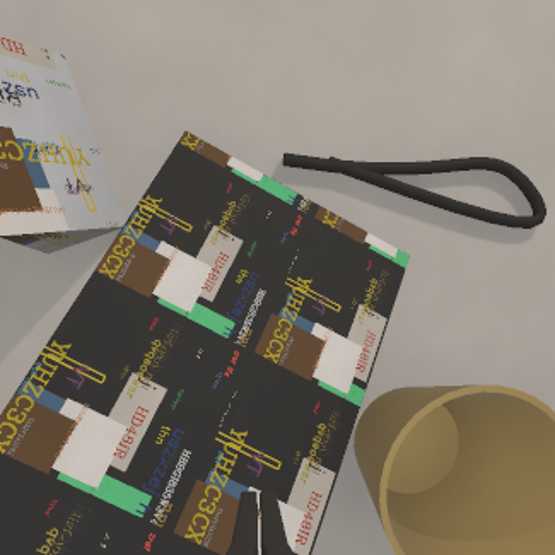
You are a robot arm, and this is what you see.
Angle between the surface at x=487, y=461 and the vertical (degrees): 10
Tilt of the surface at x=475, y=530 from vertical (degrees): 10
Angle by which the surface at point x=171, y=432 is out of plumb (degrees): 67
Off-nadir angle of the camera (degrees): 9
